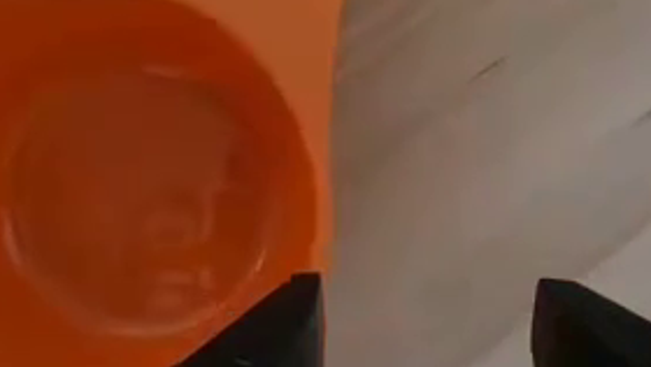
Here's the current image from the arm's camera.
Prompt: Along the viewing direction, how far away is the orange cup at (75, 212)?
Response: The orange cup at (75, 212) sits about 17.1 cm away.

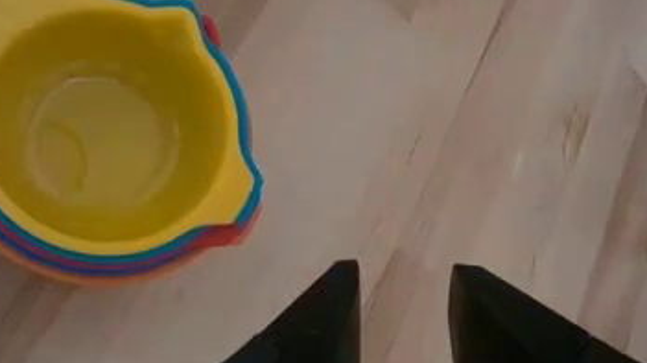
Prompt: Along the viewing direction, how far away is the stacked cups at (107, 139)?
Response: The stacked cups at (107, 139) sits about 17.9 cm away.

